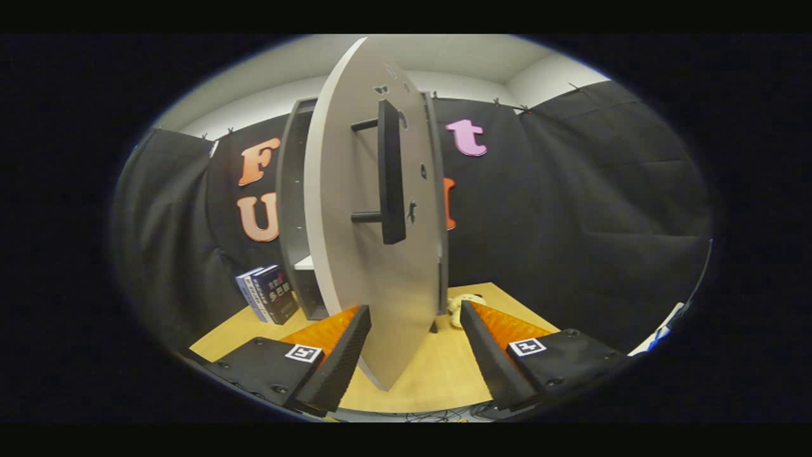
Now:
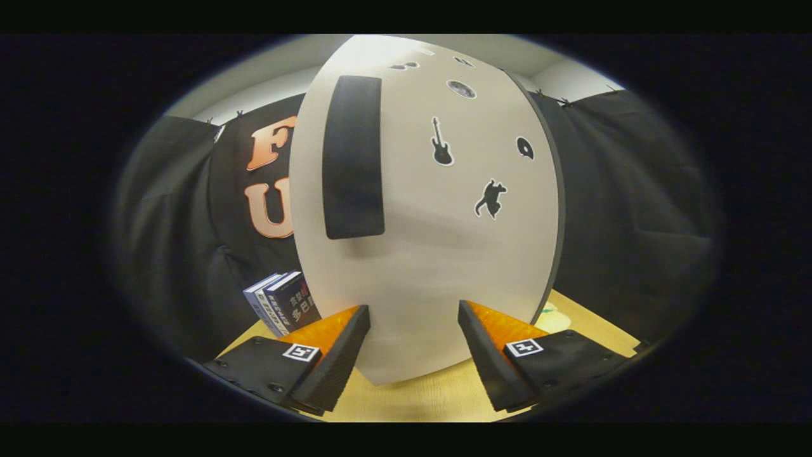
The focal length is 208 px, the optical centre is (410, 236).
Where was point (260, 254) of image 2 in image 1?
[249, 254]
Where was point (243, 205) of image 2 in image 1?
[236, 214]
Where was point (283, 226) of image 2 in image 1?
[268, 232]
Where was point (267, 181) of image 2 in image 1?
[255, 195]
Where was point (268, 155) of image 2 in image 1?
[255, 173]
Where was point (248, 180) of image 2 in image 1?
[239, 193]
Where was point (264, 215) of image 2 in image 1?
[253, 223]
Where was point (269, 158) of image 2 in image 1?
[256, 176]
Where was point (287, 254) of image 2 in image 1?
[271, 254]
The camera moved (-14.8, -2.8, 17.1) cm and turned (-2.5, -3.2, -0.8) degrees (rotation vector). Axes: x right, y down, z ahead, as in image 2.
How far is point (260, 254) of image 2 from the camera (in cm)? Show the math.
Match in image 1: (249, 254)
Lens distortion: too large to triangulate
Depth by eye ~ 76.0 cm
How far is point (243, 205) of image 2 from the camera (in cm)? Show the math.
Match in image 1: (236, 214)
Lens distortion: too large to triangulate
Depth by eye ~ 71.2 cm
